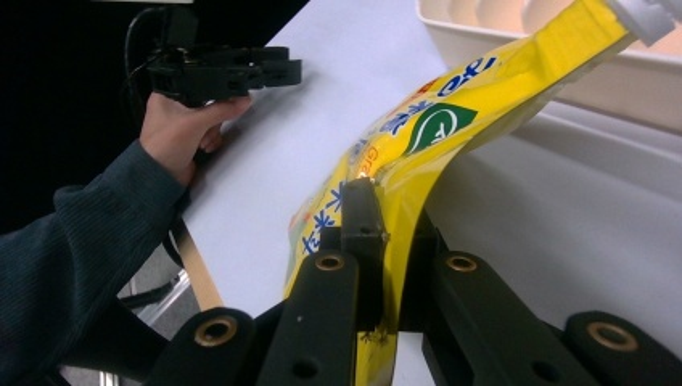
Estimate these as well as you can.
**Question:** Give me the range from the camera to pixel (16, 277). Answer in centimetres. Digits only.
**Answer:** 30.4

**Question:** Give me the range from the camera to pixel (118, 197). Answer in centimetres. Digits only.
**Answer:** 31.7

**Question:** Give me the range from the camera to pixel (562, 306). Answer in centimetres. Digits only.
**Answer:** 15.3

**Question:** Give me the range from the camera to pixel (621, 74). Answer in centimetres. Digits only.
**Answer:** 15.4

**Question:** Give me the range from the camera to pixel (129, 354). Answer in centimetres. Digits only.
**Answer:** 41.3

